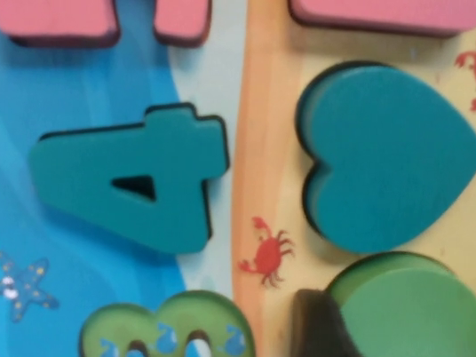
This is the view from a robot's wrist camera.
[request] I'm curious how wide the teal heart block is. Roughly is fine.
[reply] Around 0.04m, I'd say.
